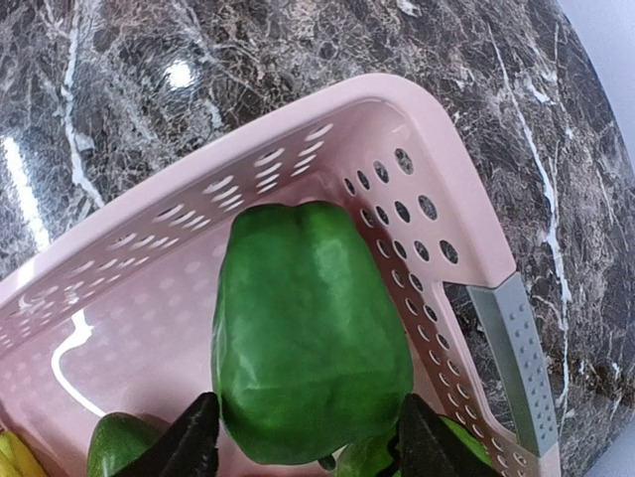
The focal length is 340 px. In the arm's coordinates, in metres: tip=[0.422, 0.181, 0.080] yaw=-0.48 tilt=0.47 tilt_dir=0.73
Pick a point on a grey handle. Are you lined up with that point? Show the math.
Grey handle: at (503, 308)
Spot straight below the gripper: (309, 411)
Gap right in the picture ≈ 0.052 m
Gap up in the picture ≈ 0.033 m
Picture right, in the arm's axes = (cos(yaw), sin(yaw)) = (cos(-0.48), sin(-0.48)) = (0.887, -0.462)
Picture up, in the arm's axes = (-sin(yaw), cos(yaw)) = (0.462, 0.887)
Move = gap right × picture right + gap up × picture up = 0.052 × (0.887, -0.462) + 0.033 × (0.462, 0.887) = (0.061, 0.005) m
New position = tip + move = (0.422, 0.181) + (0.061, 0.005) = (0.483, 0.186) m
Distance to move = √(0.061² + 0.005²) = 0.061 m
Lined up (within 0.02 m)? 0.061 ≥ 0.02, so no
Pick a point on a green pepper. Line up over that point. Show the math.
Green pepper: at (312, 363)
Spot straight below the gripper: (309, 411)
Gap right in the picture ≈ 0.000 m
Gap up in the picture ≈ 0.018 m
Picture right, in the arm's axes = (cos(yaw), sin(yaw)) = (cos(-0.48), sin(-0.48)) = (0.887, -0.462)
Picture up, in the arm's axes = (-sin(yaw), cos(yaw)) = (0.462, 0.887)
Move = gap right × picture right + gap up × picture up = 0.000 × (0.887, -0.462) + 0.018 × (0.462, 0.887) = (0.008, 0.016) m
New position = tip + move = (0.422, 0.181) + (0.008, 0.016) = (0.430, 0.197) m
Distance to move = √(0.008² + 0.016²) = 0.018 m
Lined up before moving (within 0.02 m)? 0.018 < 0.02, so yes
